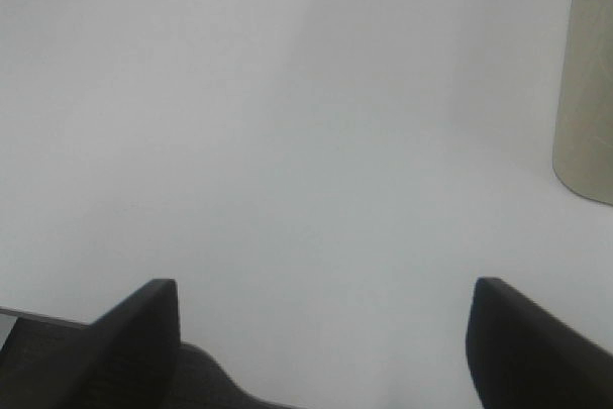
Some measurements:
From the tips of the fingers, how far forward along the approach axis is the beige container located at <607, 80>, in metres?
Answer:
Looks like 0.212 m.
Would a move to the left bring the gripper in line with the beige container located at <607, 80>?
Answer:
nope
